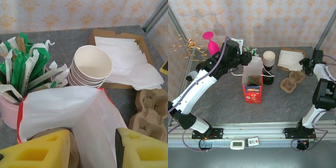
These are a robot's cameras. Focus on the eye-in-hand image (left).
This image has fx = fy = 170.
Lateral offset, tool tip to the paper bag near (79, 113) in centimeters?

left: 2.3 cm

Please estimate how far the paper bag near (79, 113) lies ahead of the gripper tips along its pointing axis. In centimeters, please.

17.4 cm

